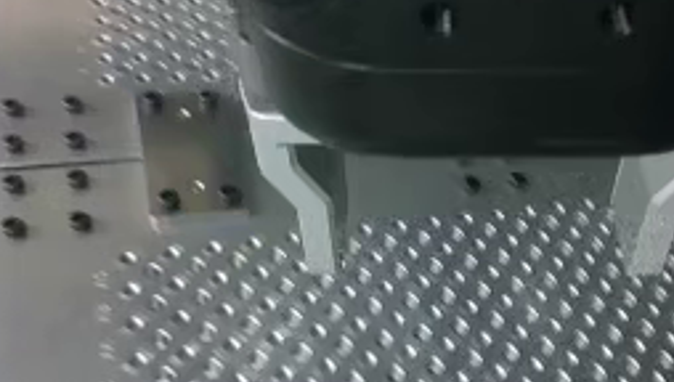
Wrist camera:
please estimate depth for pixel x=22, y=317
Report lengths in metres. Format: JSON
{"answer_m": 0.376}

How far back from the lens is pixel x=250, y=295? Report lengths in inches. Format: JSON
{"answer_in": 15.7}

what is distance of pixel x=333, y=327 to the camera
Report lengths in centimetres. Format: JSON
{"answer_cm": 38.9}

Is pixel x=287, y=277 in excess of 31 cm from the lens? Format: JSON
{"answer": true}

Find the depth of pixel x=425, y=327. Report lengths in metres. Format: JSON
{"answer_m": 0.395}

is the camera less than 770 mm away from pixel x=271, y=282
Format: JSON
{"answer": true}

